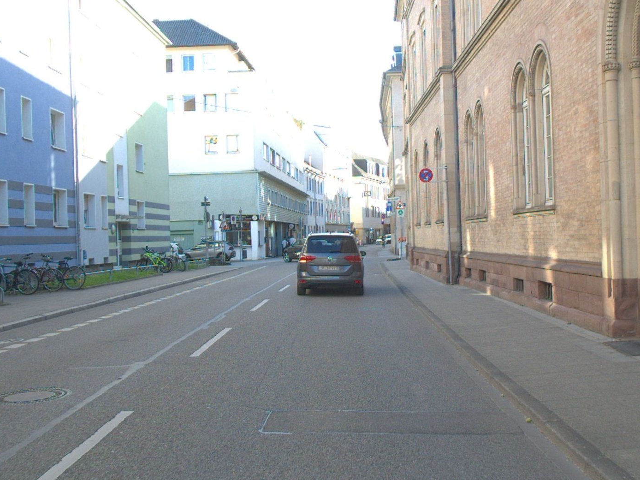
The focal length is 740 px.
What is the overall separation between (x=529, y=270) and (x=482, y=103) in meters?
5.41

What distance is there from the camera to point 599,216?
10466 millimetres

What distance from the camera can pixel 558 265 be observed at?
12187 millimetres

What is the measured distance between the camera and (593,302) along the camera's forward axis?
34.9 feet

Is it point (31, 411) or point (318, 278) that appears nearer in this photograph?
point (31, 411)

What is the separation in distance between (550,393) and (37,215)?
22.3 metres

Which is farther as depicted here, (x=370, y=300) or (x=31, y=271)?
(x=31, y=271)

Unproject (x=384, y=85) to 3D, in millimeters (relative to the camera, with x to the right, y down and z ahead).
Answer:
(4936, -11270, 56633)

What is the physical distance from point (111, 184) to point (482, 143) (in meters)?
19.3

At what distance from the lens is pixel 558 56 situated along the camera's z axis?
12087 millimetres

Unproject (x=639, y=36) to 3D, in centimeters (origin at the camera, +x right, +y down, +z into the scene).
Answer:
(414, -251, 950)

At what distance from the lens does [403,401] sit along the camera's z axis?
6.88m

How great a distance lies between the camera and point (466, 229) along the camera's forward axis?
68.2ft

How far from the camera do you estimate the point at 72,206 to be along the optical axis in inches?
1126

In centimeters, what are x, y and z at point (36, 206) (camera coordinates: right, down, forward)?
(-962, -108, 2557)

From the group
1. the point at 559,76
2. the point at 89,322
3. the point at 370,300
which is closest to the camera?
the point at 559,76

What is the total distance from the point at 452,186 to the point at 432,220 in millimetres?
4195

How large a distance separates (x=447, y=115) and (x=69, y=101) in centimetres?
1518

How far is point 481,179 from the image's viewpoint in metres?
19.0

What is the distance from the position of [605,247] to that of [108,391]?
22.0 ft

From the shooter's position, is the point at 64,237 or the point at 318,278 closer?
the point at 318,278

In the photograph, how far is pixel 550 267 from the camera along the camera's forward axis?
41.5 ft

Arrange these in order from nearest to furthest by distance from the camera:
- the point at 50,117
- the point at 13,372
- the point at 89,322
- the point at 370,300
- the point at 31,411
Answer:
the point at 31,411, the point at 13,372, the point at 89,322, the point at 370,300, the point at 50,117
